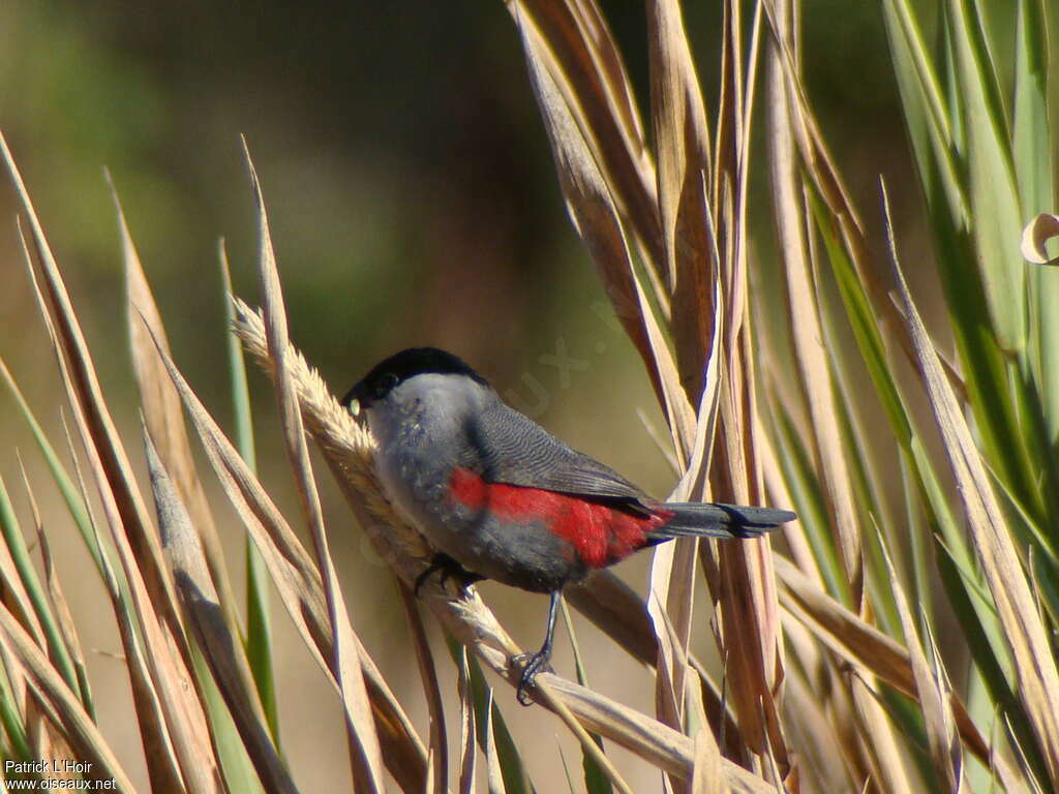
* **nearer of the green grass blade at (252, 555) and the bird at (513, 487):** The green grass blade
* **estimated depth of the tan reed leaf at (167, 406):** 33 centimeters
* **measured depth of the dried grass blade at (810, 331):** 34 centimeters
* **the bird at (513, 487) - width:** 4 centimeters
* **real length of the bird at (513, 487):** 11 centimeters
